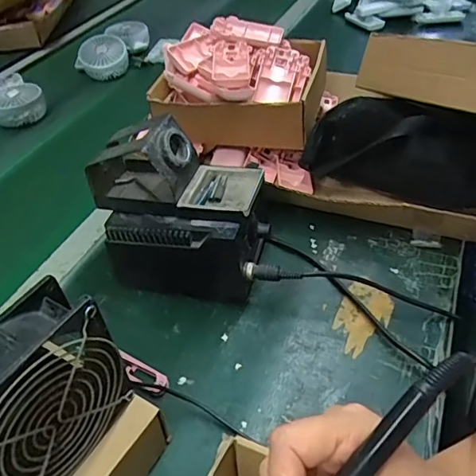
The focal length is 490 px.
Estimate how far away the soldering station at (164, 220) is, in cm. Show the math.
Edges: (171, 116), (171, 293)
True span ≈ 18.3 cm
Span in the image = 293 - 116 = 177 px
Depth = focal length * true span / span in the image = 490 * 18.3 / 177 = 50.7 cm
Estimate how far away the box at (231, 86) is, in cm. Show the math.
Edges: (147, 92), (323, 91)
True span ≈ 24.5 cm
Span in the image = sqrt((323 - 147)^2 + (92 - 91)^2) = 176 px
Depth = focal length * true span / span in the image = 490 * 24.5 / 176 = 68.2 cm
